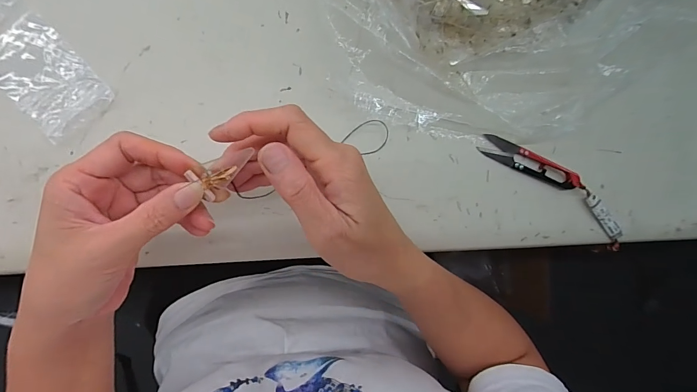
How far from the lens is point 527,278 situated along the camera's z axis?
3.065 feet

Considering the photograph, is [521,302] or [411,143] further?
[521,302]

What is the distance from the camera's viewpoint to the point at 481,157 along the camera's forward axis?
1.119 ft

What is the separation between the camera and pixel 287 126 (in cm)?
19.8

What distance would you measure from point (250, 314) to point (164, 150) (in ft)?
0.727

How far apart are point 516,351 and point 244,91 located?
340 millimetres

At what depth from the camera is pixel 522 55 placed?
1.097 ft

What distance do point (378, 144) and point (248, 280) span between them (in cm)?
24.3

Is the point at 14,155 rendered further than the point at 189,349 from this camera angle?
No

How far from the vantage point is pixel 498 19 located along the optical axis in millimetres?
332

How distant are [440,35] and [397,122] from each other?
3.48 inches

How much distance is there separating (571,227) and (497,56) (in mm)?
185

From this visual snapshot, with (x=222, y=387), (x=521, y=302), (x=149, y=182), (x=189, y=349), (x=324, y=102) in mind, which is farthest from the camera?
(x=521, y=302)

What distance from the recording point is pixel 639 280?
1.933 ft

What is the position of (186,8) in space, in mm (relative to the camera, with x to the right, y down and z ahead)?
(-136, -157, 299)

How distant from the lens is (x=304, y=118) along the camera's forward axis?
0.202 m

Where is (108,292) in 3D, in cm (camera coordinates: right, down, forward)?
(-14.7, 5.9, 21.8)

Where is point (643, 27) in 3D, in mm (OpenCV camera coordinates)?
(241, -138, 291)

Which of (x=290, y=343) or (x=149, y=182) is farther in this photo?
(x=290, y=343)

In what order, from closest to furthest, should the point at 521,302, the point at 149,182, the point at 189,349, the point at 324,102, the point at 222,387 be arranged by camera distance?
the point at 149,182, the point at 222,387, the point at 324,102, the point at 189,349, the point at 521,302

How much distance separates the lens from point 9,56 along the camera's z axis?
0.903 feet

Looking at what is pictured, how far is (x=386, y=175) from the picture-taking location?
1.074 feet
